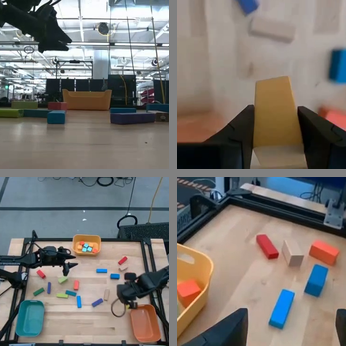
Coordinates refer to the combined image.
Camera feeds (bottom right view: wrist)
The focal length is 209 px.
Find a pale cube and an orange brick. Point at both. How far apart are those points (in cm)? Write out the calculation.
Pale cube: pixel (292, 251), depth: about 45.0 cm
Orange brick: pixel (323, 251), depth: about 47.1 cm
Difference in the image plane: about 7.3 cm
Depth difference = 47.1 - 45.0 = 2.1 cm
Distance = sqrt(difference in the image plane^2 + depth difference^2) = sqrt(7.3^2 + 2.1^2) = 7.6 cm
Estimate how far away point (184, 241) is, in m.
0.456
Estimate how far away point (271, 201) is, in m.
0.636
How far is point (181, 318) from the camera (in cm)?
27.3
